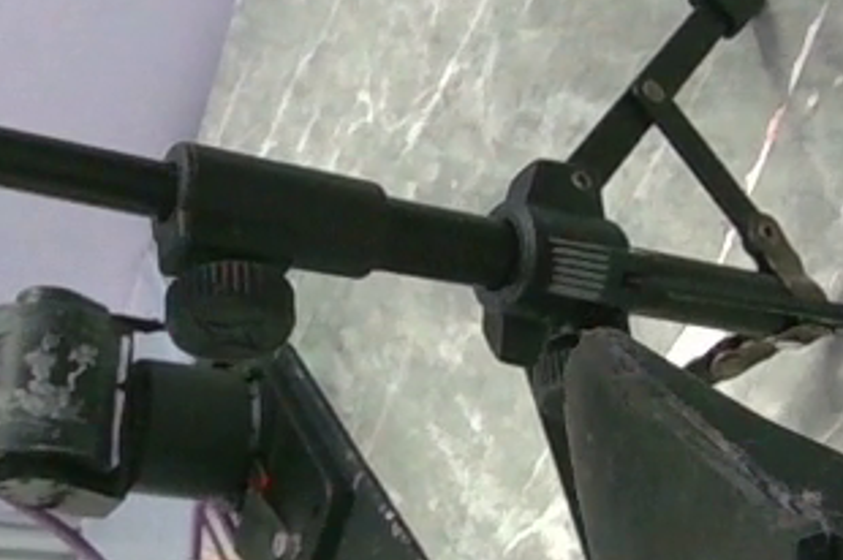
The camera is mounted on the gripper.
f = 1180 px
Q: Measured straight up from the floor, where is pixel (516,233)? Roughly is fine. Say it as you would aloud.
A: four inches
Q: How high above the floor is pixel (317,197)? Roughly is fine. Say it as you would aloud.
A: five inches
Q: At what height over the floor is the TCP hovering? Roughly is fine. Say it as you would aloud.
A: six inches
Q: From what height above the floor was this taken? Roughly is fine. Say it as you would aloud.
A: eight inches
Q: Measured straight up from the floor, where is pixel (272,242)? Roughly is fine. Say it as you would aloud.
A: six inches
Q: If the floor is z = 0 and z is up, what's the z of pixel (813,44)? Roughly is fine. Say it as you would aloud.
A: zero inches
